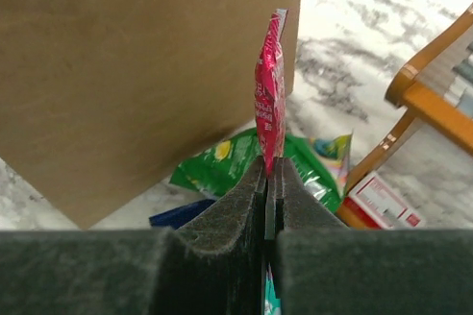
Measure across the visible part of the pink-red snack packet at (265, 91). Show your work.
Actual size ≈ 1.0 cm
Edge pixels: (254, 91), (283, 92)
Apparent size = sqrt((283 - 254)^2 + (92 - 91)^2) = 29 px
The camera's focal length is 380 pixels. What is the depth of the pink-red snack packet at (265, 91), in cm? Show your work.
Distance from the camera = focal length * actual size / apparent size = 380 * 1.0 / 29 = 13.1 cm
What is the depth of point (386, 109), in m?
0.45
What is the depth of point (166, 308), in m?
0.03
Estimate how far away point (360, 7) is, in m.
0.55
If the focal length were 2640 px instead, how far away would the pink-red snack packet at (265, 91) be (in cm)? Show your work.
Distance from the camera = focal length * actual size / apparent size = 2640 * 1.0 / 29 = 91.0 cm
